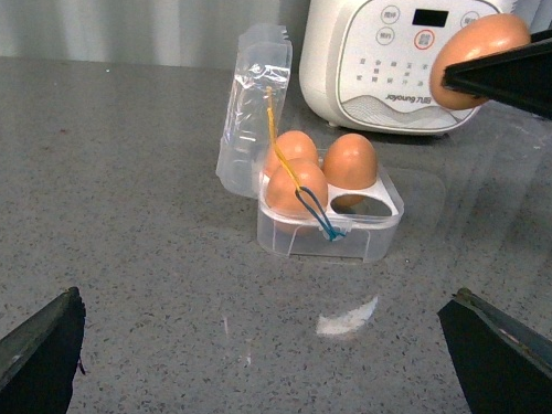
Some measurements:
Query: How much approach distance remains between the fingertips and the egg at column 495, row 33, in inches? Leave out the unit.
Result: 6
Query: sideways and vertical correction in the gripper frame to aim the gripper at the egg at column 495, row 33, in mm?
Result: right 120, up 39
